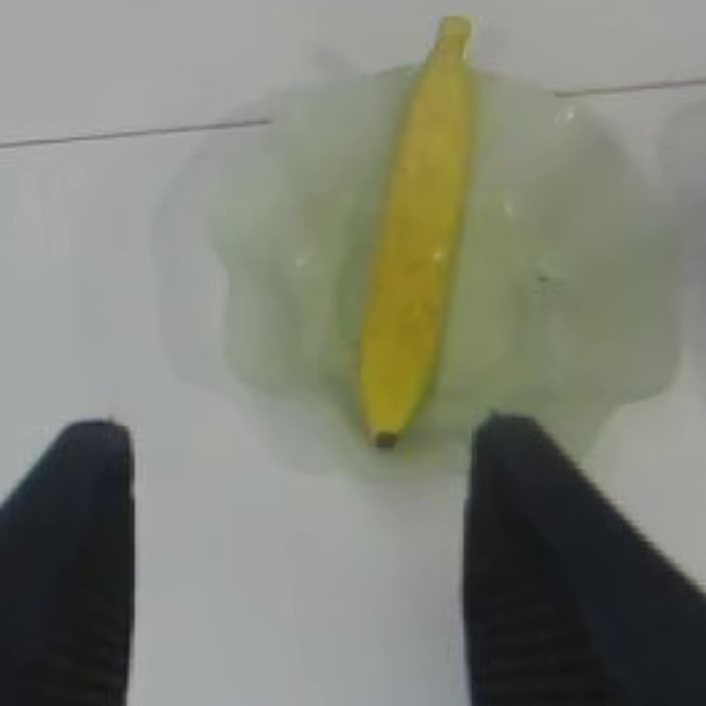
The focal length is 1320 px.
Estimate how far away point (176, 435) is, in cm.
60.2
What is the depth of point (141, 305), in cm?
63.6
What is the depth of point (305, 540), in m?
0.580
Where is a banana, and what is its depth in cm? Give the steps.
Position in the image: (432, 144)
Edge pixels: (382, 446), (457, 16)
Size in pixels = √((457 - 382)² + (446 - 16)²) = 436 px
Actual size ≈ 19.7 cm
Distance = focal length × actual size / size in pixels = 1320 × 19.7 / 436 = 59.6 cm
